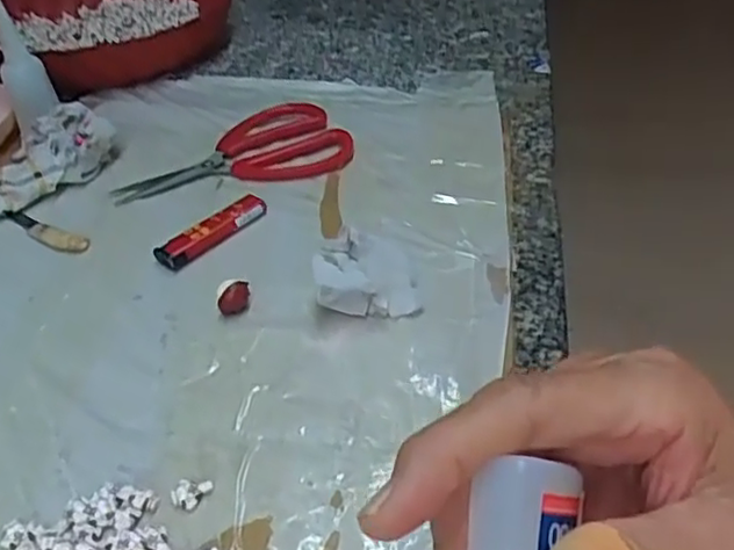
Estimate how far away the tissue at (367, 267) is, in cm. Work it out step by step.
Edge pixels: (312, 272), (412, 272)
Physical size: about 5.4 cm
Size in the image = 412 - 312 = 100 px
Focal length: about 730 px
Depth = focal length * physical size / size in the image = 730 * 5.4 / 100 = 39.4 cm
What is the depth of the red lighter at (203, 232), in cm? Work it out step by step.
Edge pixels: (160, 263), (264, 200)
Physical size: about 7.4 cm
Size in the image = sqrt((264 - 160)^2 + (263 - 200)^2) = 122 px
Depth = focal length * physical size / size in the image = 730 * 7.4 / 122 = 44.3 cm
